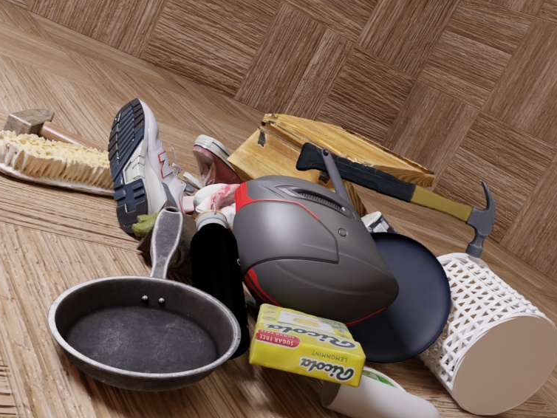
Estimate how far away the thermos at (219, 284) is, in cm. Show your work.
Edge pixels: (207, 211), (230, 359)
Actual size across the view ≈ 18.6 cm
Size in the image = √((230 − 207)² + (359 − 211)²) = 150 px
Focal length ≈ 680 px
Depth = focal length × actual size / size in the image = 680 × 18.6 / 150 = 84.3 cm
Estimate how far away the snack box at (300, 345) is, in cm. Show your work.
Edge pixels: (253, 334), (365, 360)
Actual size across the view ≈ 13.4 cm
Size in the image = √((365 − 253)² + (360 − 334)²) = 115 px
Depth = focal length × actual size / size in the image = 680 × 13.4 / 115 = 79.2 cm
